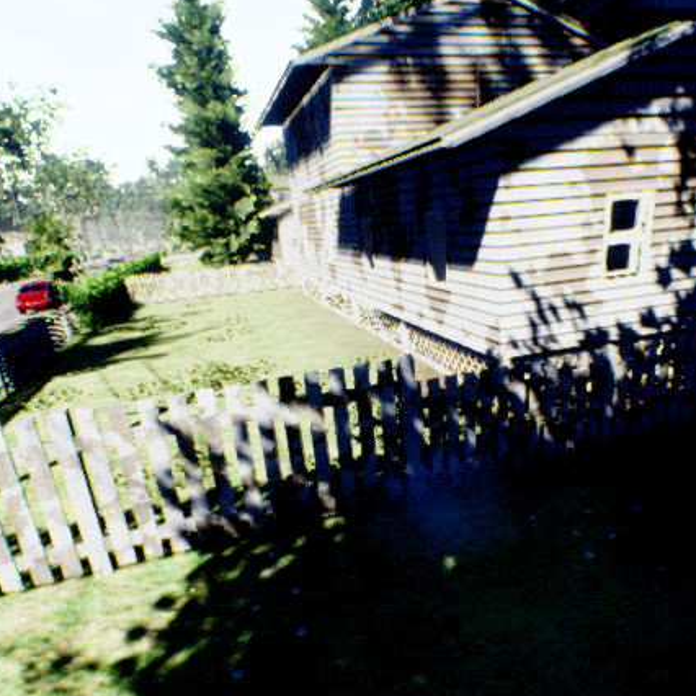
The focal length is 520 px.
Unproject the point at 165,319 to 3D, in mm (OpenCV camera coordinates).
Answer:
(-8233, -1133, 24720)

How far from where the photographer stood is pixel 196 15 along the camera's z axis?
50.5 metres

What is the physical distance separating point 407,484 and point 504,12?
58.3ft

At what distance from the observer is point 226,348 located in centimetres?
1720

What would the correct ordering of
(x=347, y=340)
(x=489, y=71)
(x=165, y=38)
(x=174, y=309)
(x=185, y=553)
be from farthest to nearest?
(x=165, y=38) → (x=174, y=309) → (x=489, y=71) → (x=347, y=340) → (x=185, y=553)

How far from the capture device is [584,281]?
9.43m

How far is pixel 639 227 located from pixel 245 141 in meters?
35.1

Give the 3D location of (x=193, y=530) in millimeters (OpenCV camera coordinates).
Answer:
(-1787, 2142, 5991)

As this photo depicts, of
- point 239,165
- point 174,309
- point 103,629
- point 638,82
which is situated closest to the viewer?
point 103,629

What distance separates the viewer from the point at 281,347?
54.7 feet

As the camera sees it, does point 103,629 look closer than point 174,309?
Yes

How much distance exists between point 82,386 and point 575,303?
40.2 feet

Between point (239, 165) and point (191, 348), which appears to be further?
point (239, 165)

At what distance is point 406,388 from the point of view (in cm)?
629

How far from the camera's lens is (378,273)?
15521mm

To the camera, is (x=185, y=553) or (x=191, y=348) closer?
(x=185, y=553)

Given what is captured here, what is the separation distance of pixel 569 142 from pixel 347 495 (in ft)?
22.3

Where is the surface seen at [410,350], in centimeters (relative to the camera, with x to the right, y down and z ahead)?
(171, 13, 1400)

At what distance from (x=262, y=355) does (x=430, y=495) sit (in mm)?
9911

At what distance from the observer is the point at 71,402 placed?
12.8 metres

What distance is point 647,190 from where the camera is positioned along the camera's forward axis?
370 inches

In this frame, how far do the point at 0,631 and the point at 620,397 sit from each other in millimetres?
7885

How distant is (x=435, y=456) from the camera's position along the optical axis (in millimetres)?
6598
